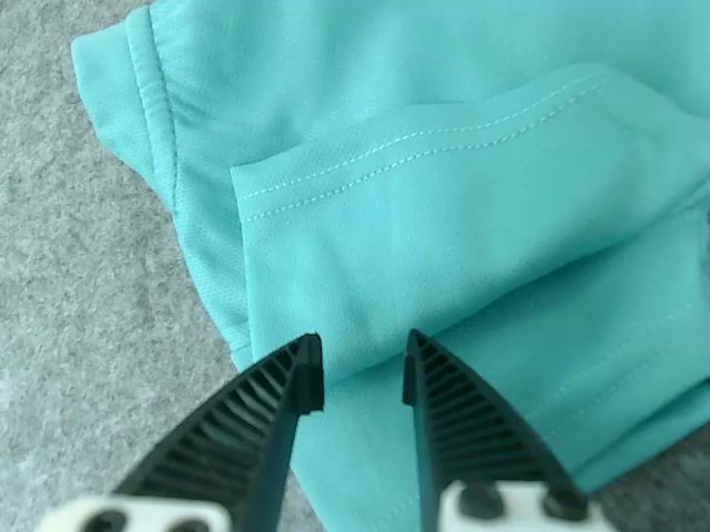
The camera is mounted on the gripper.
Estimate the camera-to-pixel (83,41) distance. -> It's roughly 16 centimeters from the lens.
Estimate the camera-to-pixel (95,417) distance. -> It's roughly 18 centimeters from the lens.
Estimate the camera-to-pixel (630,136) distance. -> It's roughly 13 centimeters from the lens.
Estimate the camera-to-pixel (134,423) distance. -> It's roughly 17 centimeters from the lens.
